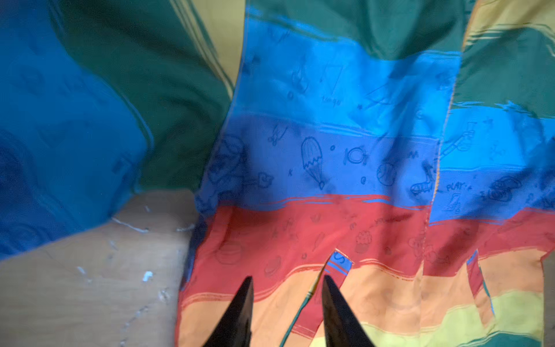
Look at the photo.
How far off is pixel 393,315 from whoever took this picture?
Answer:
Somewhere near 18.2 centimeters.
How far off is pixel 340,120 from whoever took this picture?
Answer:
Somewhere near 13.7 centimeters.
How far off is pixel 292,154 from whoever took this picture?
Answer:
Somewhere near 13.0 centimeters.
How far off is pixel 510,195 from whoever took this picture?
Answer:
Somewhere near 20.8 centimeters.
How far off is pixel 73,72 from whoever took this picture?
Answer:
Somewhere near 9.2 centimeters.
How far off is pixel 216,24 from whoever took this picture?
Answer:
Somewhere near 10.8 centimeters.
